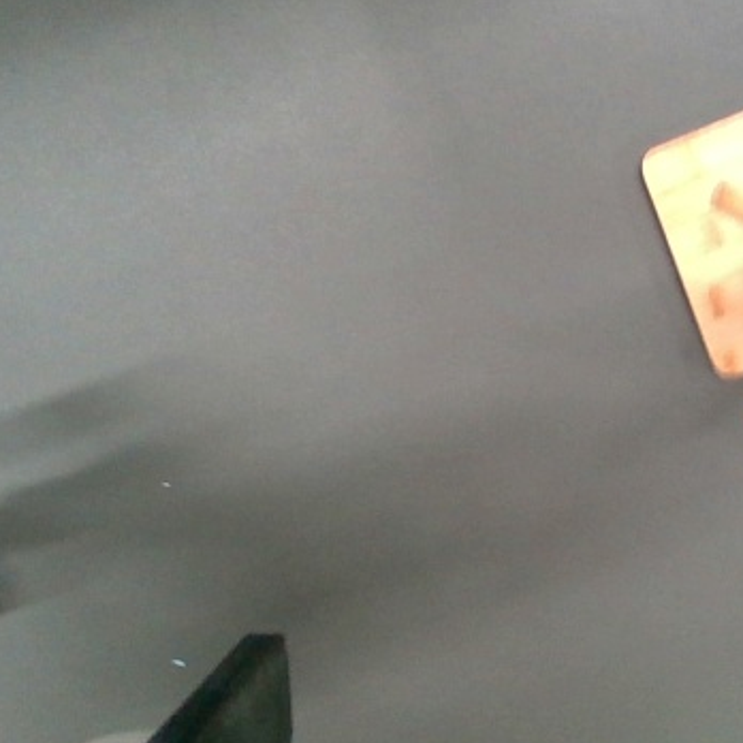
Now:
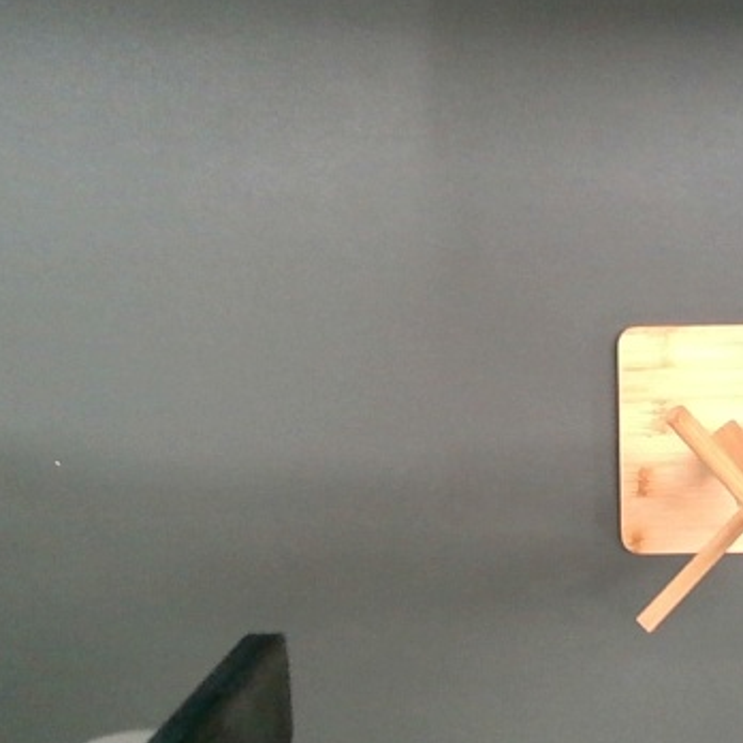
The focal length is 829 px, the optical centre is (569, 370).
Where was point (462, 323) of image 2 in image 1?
[481, 211]
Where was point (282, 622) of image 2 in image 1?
[424, 555]
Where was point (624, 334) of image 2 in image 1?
[645, 159]
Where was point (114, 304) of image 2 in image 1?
[150, 318]
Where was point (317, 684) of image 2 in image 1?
[477, 599]
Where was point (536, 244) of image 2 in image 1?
[525, 102]
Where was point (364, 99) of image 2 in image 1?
[298, 21]
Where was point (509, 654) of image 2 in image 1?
[645, 512]
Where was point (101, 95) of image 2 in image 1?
[51, 119]
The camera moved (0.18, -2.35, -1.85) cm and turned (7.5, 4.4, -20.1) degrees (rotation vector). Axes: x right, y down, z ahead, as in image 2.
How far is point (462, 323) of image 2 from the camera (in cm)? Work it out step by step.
In image 1: (481, 211)
Lens distortion: small
Corrected for the turn = (481, 211) rotated by (-7.5, -4.4, 20.1) degrees = (460, 287)
Parallax in y = 287 − 323 = -36 px
Pixels from centre = 287 − 370 = -83 px
Depth = (focal length × move down − pixels from centre × move ahead) / parallax = (829 × (-2.35) − (-83) × (-1.85)) / (-36) = (-1948.15 − 153.55) / (-36) = -2101.7 / (-36) = 58.4 cm
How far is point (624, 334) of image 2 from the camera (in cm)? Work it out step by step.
In image 1: (645, 159)
Lens distortion: small
Corrected for the turn = (645, 159) rotated by (-7.5, -4.4, 20.1) degrees = (629, 297)
Parallax in y = 297 − 334 = -37 px
Pixels from centre = 297 − 370 = -73 px
Depth = (focal length × move down − pixels from centre × move ahead) / parallax = (829 × (-2.35) − (-73) × (-1.85)) / (-37) = (-1948.15 − 135.05) / (-37) = -2083.2 / (-37) = 56.3 cm
